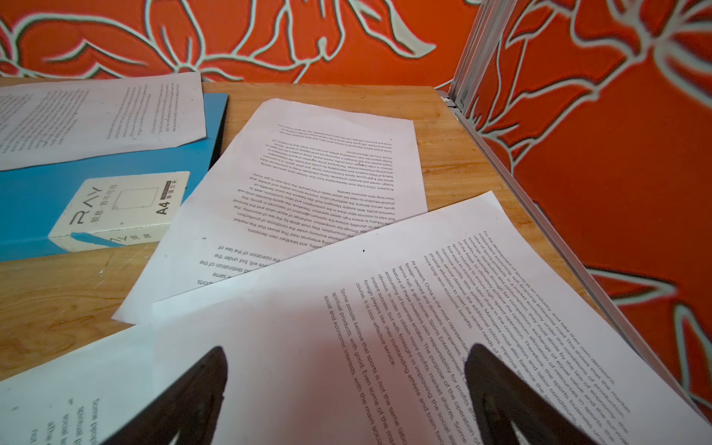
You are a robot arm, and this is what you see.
which way should the white label near (119, 210) move sideways to be horizontally centered in the image? choose one please.
[1] left
[2] right
2
Does a 7 cm forward stroke of the gripper leave the fingertips short of the white label near (119, 210)?
[1] Yes
[2] No
1
